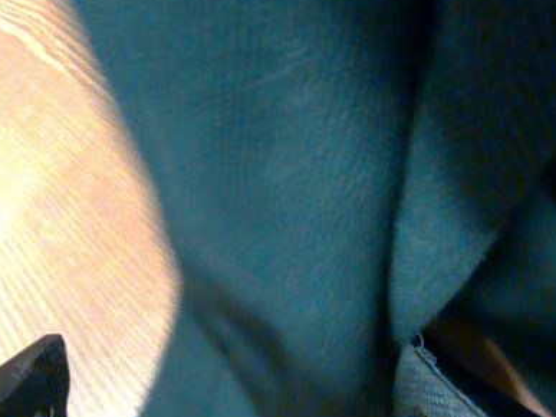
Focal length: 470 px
(1) Depth of the spot at (58,292) from the viewer?
1: 13 cm
2: 28 cm
Solution: 2: 28 cm
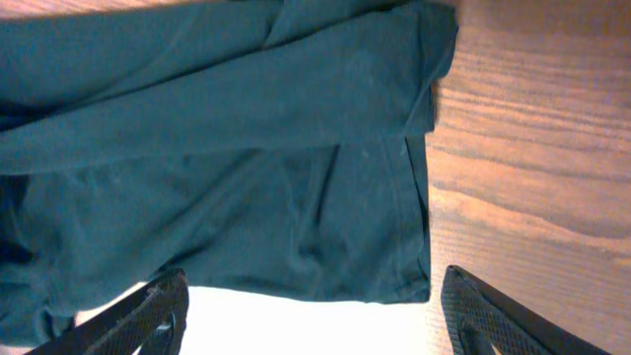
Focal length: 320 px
(2) Depth of the spot at (265,223) from the viewer?
1: 26 cm
2: 16 cm
Solution: 1: 26 cm
